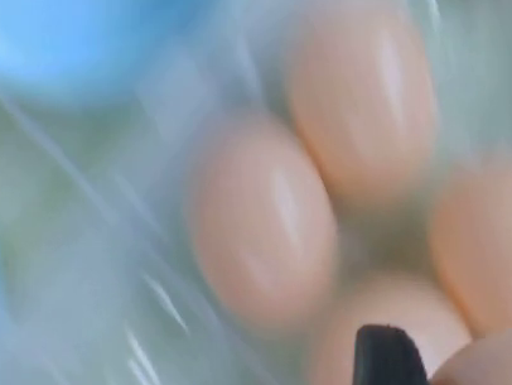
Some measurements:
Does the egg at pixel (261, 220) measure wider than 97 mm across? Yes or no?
No

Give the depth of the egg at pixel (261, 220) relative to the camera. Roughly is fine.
Roughly 22 cm.

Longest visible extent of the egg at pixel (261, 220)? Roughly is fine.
6 cm, roughly.

